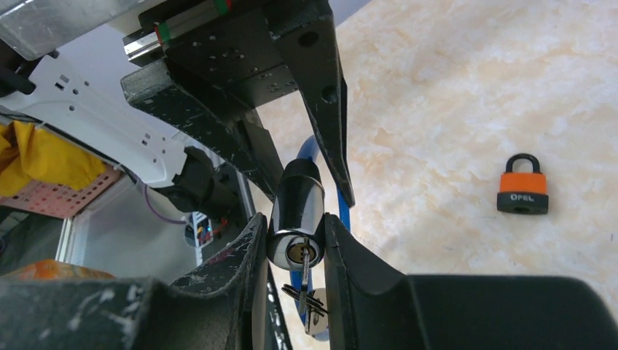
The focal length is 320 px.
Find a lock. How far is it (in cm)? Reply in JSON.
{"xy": [522, 195], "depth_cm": 32.6}
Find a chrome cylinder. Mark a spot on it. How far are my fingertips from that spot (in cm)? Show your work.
Where the fingertips would meet: at (300, 220), depth: about 14.9 cm
Chrome cylinder: at (296, 224), depth: about 12.8 cm
Forward = object depth - fingertip depth = 12.8 - 14.9 = -2.1 cm
Right of the fingertips: about -0.1 cm
Down from the fingertips: about -0.1 cm
Distance = sqrt(forward^2 + right^2 + down^2) = sqrt((-2.1)^2 + (-0.1)^2 + (-0.1)^2) = 2.1 cm
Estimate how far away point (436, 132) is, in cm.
43.8
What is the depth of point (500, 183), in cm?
35.2
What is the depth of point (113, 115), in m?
0.372
